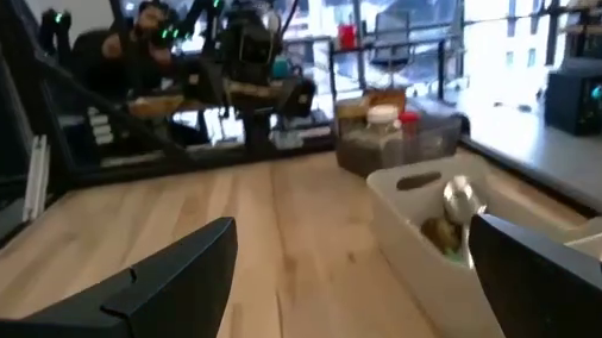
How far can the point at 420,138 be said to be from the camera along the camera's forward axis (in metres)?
0.56

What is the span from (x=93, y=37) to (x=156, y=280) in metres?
2.00

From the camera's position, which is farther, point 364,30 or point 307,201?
point 364,30

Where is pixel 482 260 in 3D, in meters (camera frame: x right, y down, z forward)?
(0.048, 0.024, 0.098)

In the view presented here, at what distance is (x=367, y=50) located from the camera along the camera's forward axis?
4.33 meters

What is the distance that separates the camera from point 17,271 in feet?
1.58

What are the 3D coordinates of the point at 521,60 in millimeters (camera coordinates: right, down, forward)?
(2454, -1212, 4154)

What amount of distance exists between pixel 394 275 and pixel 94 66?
1790mm

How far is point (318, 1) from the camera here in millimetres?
4117

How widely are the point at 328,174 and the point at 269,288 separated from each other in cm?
30.7

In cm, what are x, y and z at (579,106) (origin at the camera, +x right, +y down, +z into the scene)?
(226.0, -50.7, 298.6)

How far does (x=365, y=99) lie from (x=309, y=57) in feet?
12.51

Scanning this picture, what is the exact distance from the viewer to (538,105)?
3709 mm

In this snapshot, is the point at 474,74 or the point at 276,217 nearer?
the point at 276,217

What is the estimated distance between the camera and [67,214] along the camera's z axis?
636 millimetres

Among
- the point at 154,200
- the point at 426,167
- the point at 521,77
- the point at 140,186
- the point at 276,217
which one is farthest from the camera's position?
the point at 521,77

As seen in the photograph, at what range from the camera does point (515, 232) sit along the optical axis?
0.09m

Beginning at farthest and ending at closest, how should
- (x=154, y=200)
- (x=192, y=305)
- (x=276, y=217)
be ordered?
(x=154, y=200) → (x=276, y=217) → (x=192, y=305)

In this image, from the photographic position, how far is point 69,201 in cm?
69.5

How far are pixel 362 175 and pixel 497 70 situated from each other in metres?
4.38

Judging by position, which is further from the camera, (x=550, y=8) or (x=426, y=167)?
(x=550, y=8)

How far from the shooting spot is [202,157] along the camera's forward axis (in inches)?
29.80

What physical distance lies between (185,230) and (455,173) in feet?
1.16
